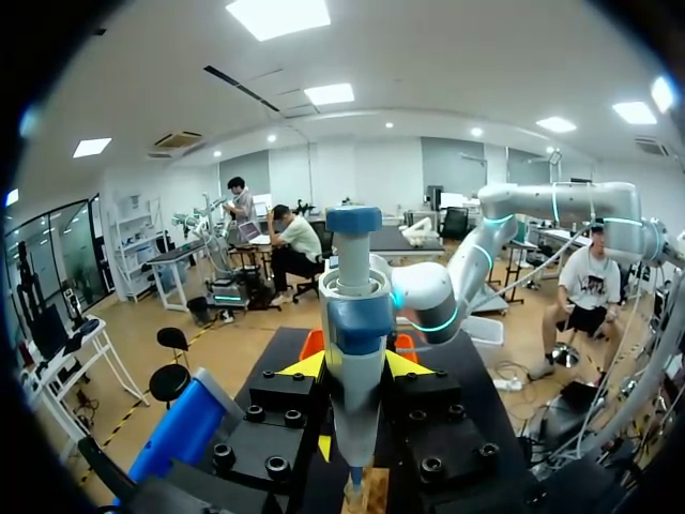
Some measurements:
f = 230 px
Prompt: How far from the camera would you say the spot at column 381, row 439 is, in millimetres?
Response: Looks like 379 millimetres.

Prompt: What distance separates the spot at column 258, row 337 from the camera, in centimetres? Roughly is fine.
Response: Estimated at 197 centimetres.

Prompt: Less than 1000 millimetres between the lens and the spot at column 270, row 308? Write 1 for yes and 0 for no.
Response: 0

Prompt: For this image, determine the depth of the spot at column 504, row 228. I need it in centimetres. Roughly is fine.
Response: Depth: 52 centimetres.

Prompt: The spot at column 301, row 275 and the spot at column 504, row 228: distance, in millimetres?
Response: It comes to 2256 millimetres.

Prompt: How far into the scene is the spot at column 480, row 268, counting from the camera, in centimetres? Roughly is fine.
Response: It's about 47 centimetres away.

